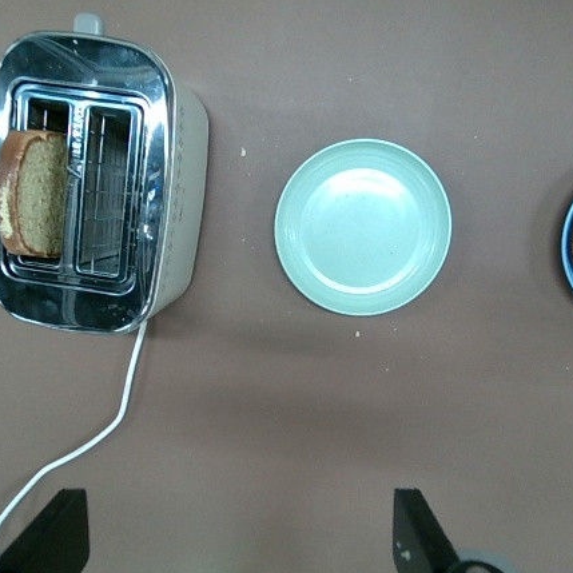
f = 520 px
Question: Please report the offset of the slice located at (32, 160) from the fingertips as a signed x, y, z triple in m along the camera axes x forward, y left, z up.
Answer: (0.245, 0.183, 0.176)

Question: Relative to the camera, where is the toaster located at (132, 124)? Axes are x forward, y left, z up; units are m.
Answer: (0.420, 0.116, 0.146)

